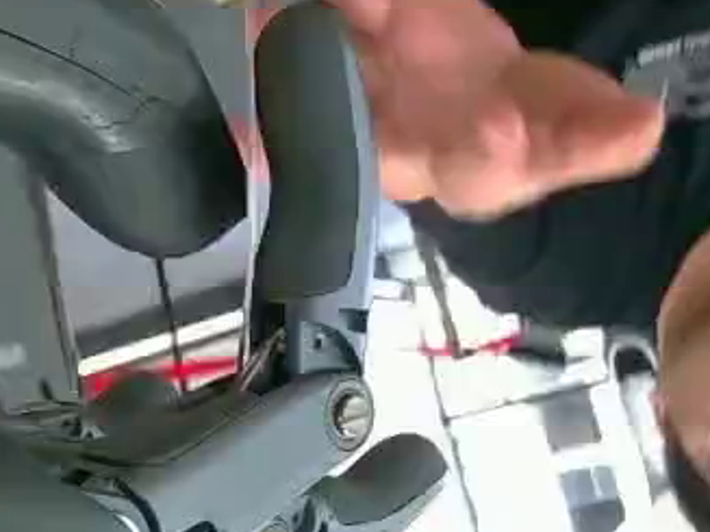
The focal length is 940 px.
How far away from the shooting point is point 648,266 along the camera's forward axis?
854 mm

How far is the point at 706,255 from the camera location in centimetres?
84.3

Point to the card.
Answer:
[248,24]

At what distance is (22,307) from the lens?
137.6 centimetres

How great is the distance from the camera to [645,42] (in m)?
0.848

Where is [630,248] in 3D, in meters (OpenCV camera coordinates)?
(0.236, -0.016, 0.846)

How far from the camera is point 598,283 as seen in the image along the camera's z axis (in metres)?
0.856

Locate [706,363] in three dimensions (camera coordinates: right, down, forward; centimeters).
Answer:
(27.3, 7.6, 77.6)

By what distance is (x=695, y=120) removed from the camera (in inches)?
33.98

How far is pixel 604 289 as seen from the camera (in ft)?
2.825

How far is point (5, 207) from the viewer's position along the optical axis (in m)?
1.387
